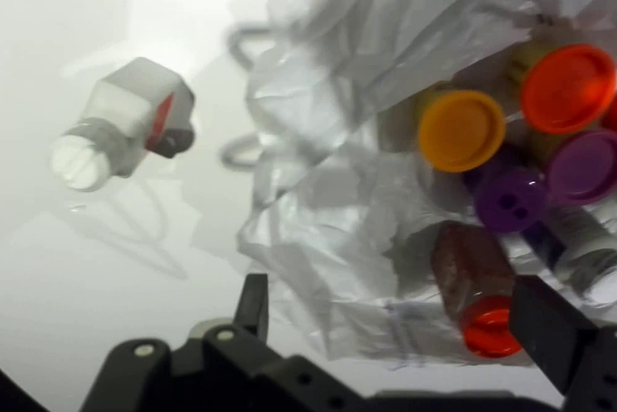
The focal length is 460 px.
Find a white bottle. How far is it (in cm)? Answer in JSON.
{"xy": [132, 122], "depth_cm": 25.9}
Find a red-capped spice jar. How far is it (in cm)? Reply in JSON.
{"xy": [473, 270], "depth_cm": 32.2}
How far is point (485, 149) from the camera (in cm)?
28.4
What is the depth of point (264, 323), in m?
0.14
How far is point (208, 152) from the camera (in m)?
0.35
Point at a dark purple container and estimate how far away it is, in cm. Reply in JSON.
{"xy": [506, 188], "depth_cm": 29.6}
